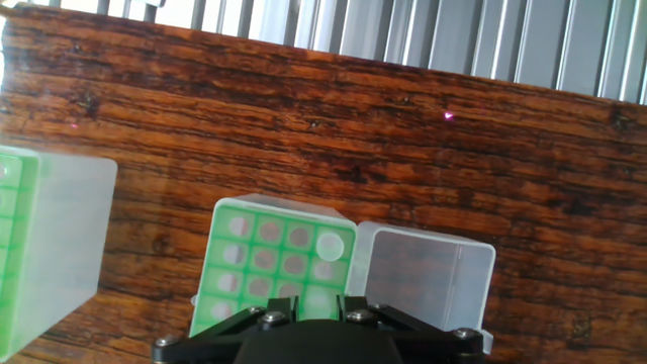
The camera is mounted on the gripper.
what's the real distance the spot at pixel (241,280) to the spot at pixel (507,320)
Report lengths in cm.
My estimate is 27 cm.
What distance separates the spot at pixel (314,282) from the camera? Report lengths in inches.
Roughly 11 in from the viewpoint.
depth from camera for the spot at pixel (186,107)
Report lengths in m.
Estimated at 0.40 m.
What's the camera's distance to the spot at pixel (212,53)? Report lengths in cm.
About 40 cm from the camera.
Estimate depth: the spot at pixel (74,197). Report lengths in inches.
Looks like 13 in.
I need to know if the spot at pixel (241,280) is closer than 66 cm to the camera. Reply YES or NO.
YES.
